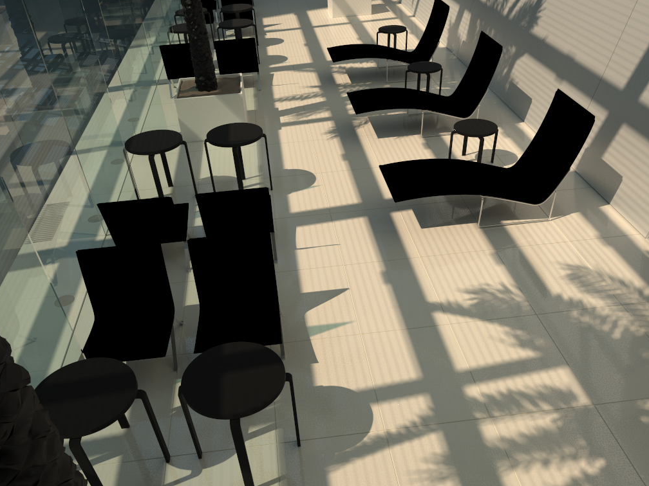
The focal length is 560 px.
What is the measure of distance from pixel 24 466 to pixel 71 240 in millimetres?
4791

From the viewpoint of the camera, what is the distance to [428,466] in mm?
3768

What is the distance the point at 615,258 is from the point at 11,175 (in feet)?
18.5

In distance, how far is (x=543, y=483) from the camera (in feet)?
11.8

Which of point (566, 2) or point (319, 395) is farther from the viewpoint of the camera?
point (566, 2)

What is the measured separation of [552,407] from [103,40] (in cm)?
725

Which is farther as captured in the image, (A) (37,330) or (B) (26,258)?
(A) (37,330)

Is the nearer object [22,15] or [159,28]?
[22,15]

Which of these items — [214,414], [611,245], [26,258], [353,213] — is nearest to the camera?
[214,414]

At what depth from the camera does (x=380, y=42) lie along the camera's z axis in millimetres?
13317

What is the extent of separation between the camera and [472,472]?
12.2ft

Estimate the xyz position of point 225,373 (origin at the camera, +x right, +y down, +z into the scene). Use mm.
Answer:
(-650, 851, 3594)

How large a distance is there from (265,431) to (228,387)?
2.71 feet

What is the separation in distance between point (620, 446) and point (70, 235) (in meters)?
5.20

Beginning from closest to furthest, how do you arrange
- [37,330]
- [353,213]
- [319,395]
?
[37,330], [319,395], [353,213]

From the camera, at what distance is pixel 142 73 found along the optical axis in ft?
28.5

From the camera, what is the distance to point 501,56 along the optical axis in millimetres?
10131

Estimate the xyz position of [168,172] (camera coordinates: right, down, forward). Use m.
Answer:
(-2.05, -0.90, 7.68)

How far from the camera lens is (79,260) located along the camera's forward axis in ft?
15.8

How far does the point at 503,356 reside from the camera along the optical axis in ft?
15.4

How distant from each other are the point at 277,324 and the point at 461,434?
5.77ft

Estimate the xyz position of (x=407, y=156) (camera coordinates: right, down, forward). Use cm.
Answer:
(117, -118, 823)

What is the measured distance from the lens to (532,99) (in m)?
8.92
